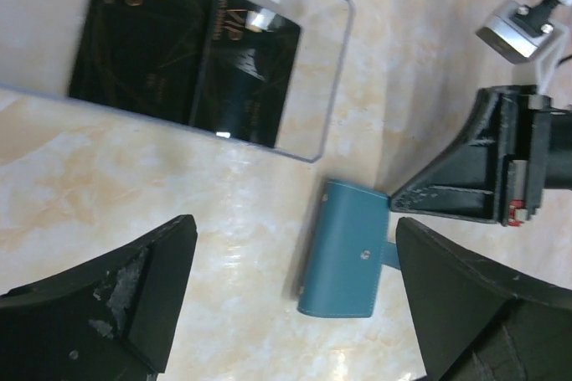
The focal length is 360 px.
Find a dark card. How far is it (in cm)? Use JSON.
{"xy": [254, 37], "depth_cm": 22.5}
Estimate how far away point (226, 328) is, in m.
0.264
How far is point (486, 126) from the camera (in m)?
0.262
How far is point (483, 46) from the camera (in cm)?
36.2
